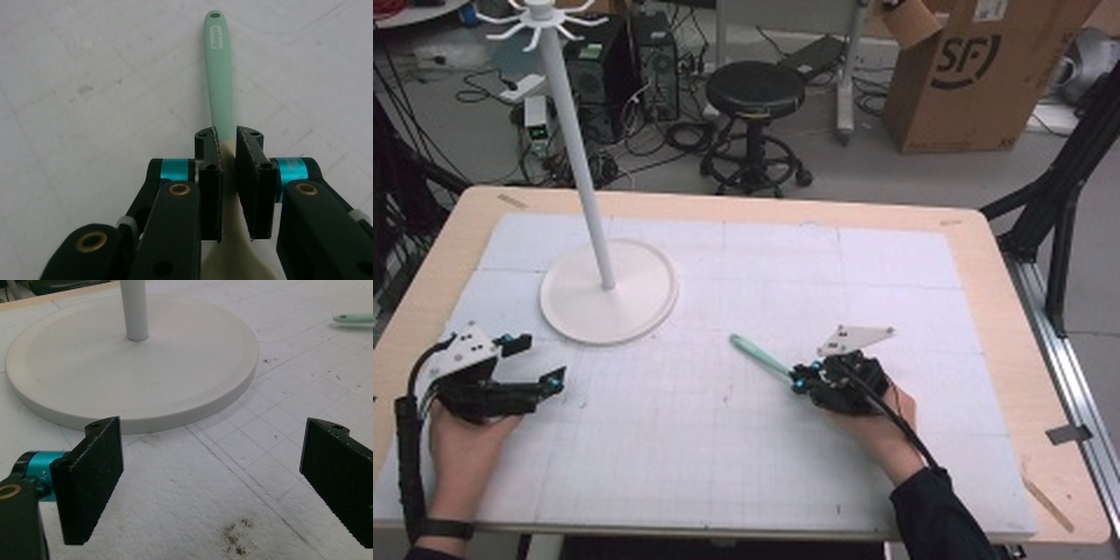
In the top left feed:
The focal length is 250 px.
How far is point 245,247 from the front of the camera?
8.7 centimetres

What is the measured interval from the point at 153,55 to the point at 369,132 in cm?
13.0

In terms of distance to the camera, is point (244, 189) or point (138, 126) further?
point (138, 126)

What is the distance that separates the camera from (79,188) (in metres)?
0.122

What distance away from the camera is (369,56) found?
5.79 inches

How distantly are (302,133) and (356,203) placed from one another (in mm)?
40

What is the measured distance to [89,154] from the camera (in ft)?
0.428

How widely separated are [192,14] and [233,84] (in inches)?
2.80

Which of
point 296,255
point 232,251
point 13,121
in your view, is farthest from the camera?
point 13,121

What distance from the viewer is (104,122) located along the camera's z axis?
13.9 centimetres

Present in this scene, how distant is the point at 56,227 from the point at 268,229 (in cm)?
9.1

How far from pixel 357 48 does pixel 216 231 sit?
149mm

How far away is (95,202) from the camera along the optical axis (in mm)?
118

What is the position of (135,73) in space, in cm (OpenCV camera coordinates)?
(-3.1, -4.1, 15.6)

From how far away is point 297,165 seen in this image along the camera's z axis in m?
0.080

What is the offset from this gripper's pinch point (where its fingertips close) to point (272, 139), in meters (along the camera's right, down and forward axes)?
(0.028, -0.009, 0.013)

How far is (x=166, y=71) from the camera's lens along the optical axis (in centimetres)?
15.4

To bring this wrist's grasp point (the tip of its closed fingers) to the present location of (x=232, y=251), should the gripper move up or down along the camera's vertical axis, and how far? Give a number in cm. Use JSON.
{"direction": "down", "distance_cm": 3.0}

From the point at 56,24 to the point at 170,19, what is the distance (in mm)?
83

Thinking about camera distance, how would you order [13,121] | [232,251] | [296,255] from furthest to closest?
[13,121] > [232,251] > [296,255]

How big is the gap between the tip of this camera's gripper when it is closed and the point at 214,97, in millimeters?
40

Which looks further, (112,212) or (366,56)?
(366,56)

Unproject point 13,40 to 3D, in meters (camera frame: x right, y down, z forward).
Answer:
(-0.121, -0.070, 0.183)

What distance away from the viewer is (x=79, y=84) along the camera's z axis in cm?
15.5

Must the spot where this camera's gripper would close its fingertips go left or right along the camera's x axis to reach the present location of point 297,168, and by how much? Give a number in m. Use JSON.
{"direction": "right", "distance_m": 0.021}

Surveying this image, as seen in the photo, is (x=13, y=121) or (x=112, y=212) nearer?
(x=112, y=212)

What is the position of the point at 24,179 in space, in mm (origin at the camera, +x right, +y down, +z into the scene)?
(-79, 19, 127)
